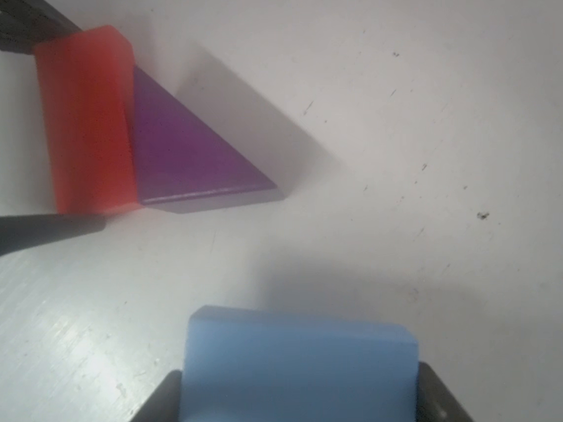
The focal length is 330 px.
<question>Coming at the purple triangle from the same side as the red block located at [82, 62]: is that the right or left in the camera image?</question>
<answer>left</answer>
<question>For a vector drawn from the red block located at [82, 62] to the purple triangle in image coordinates, does its horizontal component point left or right?</question>
<answer>right</answer>
<question>When handing tools across in bottom-to-top image order, which of the purple triangle or the red block located at [82, 62] passes over last?</question>
<answer>the red block</answer>
